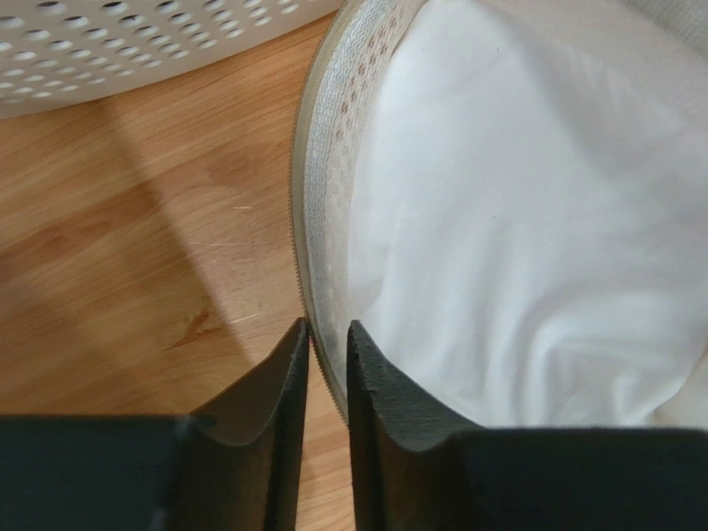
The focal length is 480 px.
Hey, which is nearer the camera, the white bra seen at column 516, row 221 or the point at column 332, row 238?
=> The point at column 332, row 238
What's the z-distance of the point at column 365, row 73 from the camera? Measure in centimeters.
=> 15 cm
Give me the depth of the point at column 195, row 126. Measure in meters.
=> 0.20 m
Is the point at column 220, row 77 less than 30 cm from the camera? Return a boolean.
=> True
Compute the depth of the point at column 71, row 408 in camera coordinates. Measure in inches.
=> 9 in
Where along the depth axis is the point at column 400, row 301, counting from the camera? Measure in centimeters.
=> 19 cm
